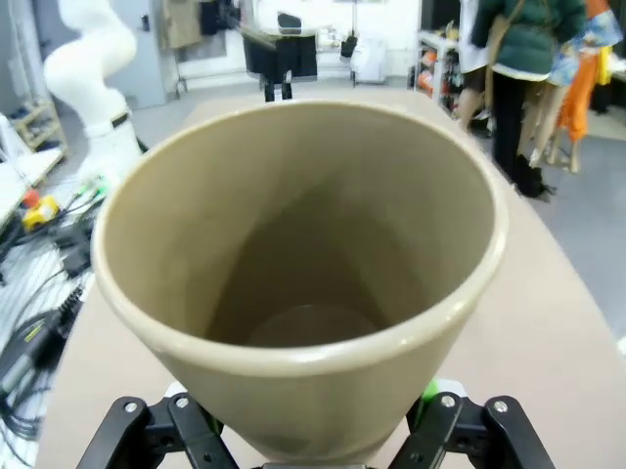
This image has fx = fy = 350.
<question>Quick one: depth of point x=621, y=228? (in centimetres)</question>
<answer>171.1 cm</answer>
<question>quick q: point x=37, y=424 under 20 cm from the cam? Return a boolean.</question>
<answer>false</answer>
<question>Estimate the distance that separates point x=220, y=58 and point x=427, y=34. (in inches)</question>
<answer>85.3 in</answer>
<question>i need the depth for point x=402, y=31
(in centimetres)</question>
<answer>322.8 cm</answer>
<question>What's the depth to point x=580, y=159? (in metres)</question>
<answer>2.361 m</answer>
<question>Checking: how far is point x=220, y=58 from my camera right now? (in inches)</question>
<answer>133.6 in</answer>
